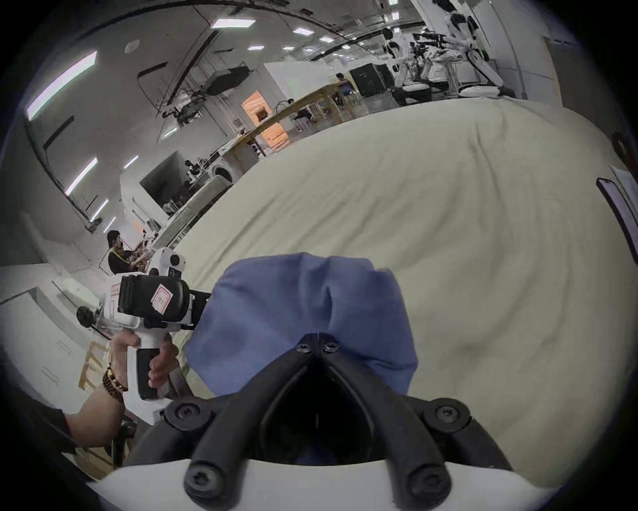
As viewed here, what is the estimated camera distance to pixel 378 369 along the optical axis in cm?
9.0

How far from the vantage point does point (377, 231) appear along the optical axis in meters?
0.205

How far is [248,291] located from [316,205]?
0.681ft

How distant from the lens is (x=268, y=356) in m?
0.121

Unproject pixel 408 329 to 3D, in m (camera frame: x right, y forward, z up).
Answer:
(0.063, 0.117, -0.052)

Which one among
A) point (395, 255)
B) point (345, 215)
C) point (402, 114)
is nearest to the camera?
point (395, 255)

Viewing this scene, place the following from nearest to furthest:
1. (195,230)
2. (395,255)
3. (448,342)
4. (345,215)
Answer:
(448,342), (395,255), (345,215), (195,230)

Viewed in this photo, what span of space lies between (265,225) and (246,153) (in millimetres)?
2803

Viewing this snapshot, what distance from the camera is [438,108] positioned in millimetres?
440

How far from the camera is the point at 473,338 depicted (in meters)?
0.092

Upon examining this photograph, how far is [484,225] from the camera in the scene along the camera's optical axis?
138 mm

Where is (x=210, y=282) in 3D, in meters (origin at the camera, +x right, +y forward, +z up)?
(-0.209, 0.324, -0.051)

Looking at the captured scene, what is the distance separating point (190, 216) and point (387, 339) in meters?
2.035

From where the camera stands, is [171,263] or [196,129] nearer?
[171,263]

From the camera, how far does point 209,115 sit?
537.4cm

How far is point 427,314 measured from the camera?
12.2 centimetres

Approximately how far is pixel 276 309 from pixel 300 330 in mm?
26

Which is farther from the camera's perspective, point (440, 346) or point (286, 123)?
point (286, 123)

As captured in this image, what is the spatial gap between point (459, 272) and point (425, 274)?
3.0 centimetres

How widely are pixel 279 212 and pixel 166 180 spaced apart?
7.900 metres

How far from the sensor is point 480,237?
0.134 m

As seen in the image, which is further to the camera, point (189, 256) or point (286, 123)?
point (286, 123)

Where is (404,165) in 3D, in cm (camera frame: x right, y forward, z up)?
(14.3, 27.3, 15.2)
